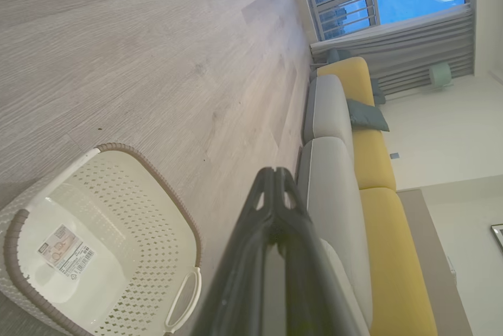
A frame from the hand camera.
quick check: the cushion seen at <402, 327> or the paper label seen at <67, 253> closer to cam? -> The paper label, it seems.
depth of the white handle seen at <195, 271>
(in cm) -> Approximately 51.4 cm.
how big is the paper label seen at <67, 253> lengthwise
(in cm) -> Maybe 8.1 cm.
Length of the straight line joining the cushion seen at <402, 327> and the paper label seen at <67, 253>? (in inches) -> About 64.3 in.
